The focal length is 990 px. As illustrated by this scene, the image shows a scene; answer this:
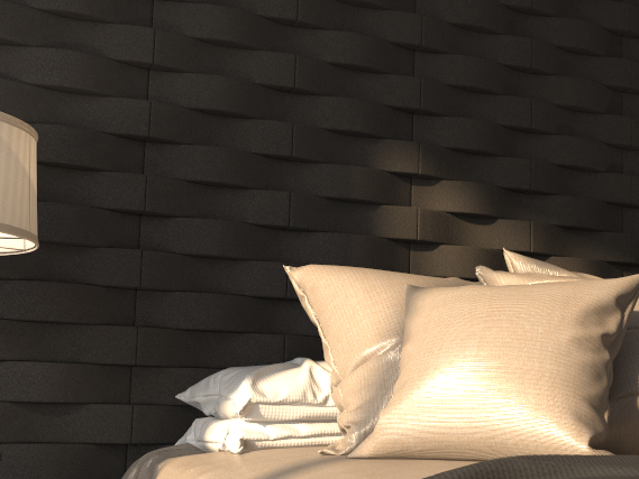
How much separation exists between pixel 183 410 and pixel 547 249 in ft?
4.10

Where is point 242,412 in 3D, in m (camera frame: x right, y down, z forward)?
(-0.17, 0.38, 2.15)

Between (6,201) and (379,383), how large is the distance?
81cm

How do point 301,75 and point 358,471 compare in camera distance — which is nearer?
point 358,471

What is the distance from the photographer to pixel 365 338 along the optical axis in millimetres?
2141

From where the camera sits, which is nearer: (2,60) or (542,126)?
(2,60)

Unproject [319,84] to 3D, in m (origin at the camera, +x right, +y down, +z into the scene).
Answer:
(0.00, -0.44, 2.87)

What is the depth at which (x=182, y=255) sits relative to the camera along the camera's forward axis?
2.66 m

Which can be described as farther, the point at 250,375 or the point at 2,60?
the point at 2,60

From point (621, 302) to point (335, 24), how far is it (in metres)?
1.39

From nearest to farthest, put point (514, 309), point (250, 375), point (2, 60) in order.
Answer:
point (514, 309) → point (250, 375) → point (2, 60)

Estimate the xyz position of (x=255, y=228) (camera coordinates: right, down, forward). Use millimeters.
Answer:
(-174, -30, 2744)

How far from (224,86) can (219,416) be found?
0.90 meters

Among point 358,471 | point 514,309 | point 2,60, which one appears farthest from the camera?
point 2,60

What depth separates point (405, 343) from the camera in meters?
1.97

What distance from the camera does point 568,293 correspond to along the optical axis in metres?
1.86

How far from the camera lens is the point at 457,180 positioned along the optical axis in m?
3.02

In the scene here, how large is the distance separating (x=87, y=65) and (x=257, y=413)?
104 centimetres

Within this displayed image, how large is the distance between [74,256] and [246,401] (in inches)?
27.1

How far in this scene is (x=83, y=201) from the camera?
8.50ft

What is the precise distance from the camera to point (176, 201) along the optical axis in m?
2.66

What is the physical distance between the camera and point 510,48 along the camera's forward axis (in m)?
3.13

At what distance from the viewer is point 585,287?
1.88 meters
